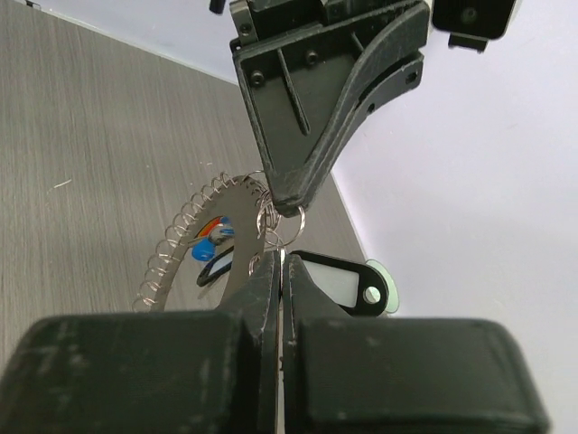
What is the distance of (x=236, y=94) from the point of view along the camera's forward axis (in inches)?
31.07

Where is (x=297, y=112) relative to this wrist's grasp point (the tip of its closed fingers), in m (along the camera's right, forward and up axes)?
(0.006, 0.022, 0.068)

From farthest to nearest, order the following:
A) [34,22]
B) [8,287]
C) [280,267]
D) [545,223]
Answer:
[545,223] → [34,22] → [8,287] → [280,267]

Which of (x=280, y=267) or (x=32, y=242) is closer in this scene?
(x=280, y=267)

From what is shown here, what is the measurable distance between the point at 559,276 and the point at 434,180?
28.0 cm

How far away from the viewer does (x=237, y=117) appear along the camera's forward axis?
0.753 metres

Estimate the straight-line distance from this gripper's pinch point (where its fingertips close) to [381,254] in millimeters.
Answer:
716

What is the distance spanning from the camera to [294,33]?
0.180 metres

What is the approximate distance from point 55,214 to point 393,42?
1.384 ft

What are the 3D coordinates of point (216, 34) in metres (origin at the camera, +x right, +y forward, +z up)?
(-0.155, 0.733, 0.379)

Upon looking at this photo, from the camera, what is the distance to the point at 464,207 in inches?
27.67

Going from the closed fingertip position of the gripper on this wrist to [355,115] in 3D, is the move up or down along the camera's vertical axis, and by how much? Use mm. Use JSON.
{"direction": "up", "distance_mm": 71}

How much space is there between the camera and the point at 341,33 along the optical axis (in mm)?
177

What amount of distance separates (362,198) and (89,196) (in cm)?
60.6

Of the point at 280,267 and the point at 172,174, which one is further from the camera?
the point at 172,174

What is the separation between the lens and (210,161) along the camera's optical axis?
63.7 centimetres

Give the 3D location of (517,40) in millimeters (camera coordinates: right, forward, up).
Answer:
(421, 650, 328)

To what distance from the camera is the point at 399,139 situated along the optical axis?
0.811 m

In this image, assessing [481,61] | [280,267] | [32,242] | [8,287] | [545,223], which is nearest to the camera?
[280,267]

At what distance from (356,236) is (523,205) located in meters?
0.342

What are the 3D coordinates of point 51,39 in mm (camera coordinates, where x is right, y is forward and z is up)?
(-365, 534, 270)

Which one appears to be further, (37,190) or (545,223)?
(545,223)

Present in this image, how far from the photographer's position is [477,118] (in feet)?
2.272

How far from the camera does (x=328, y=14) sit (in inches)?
6.82

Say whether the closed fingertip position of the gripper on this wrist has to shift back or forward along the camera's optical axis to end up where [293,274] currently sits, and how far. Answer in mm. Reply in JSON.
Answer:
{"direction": "back", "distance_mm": 40}

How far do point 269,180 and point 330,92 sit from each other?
0.182 feet

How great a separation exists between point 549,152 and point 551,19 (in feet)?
0.767
